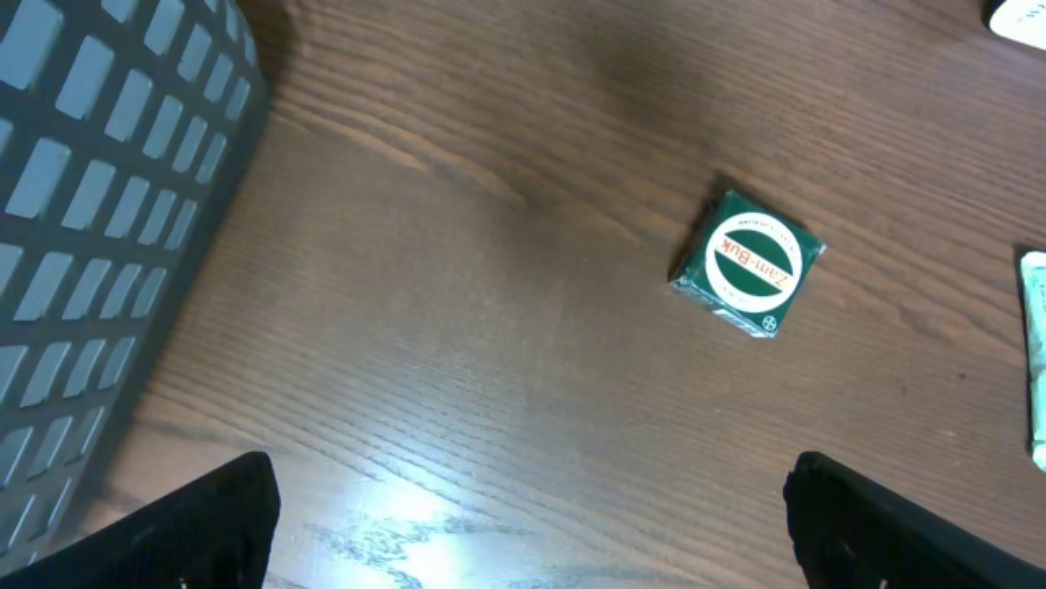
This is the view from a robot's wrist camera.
Is the green tin more than 4 cm wide, edge to edge?
Answer:
Yes.
Could you estimate how far the green tin is from the camera?
Answer:
About 29.6 cm.
